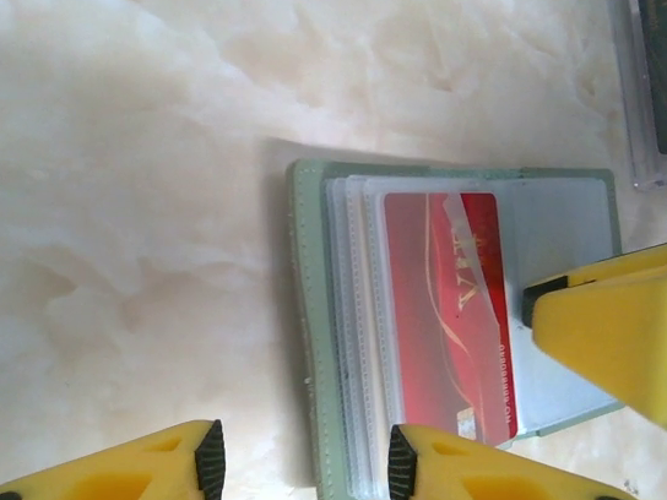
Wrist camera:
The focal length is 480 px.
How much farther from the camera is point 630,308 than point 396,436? ~0.027 metres
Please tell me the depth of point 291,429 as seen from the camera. ~0.142 metres
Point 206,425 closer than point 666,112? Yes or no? yes
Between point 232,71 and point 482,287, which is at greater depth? point 482,287
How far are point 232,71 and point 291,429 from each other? ~0.107 metres
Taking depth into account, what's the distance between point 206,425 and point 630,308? ~0.098 metres
